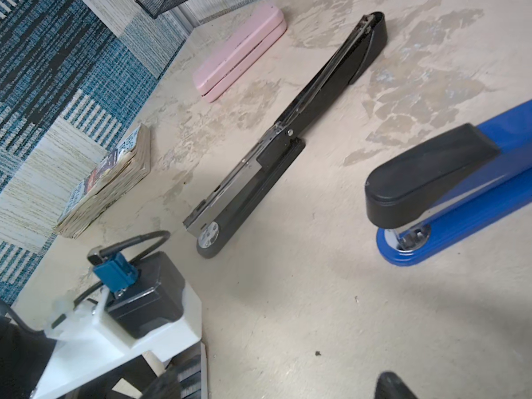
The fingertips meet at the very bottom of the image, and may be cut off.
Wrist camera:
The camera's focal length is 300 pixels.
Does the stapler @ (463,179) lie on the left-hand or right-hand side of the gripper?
Going by the photo, right.

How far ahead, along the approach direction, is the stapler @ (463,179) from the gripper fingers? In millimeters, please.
Looks like 81 mm.

